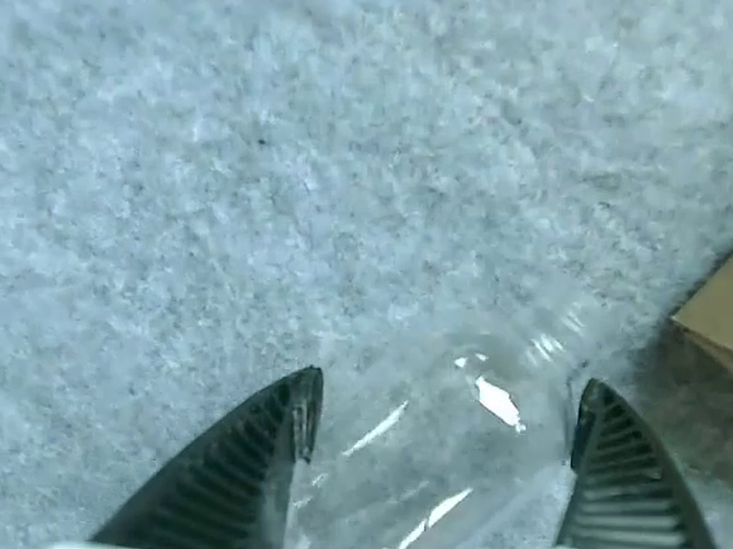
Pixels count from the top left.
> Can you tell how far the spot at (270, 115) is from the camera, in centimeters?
12.8 centimeters
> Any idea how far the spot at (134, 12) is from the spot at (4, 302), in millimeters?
75 millimeters
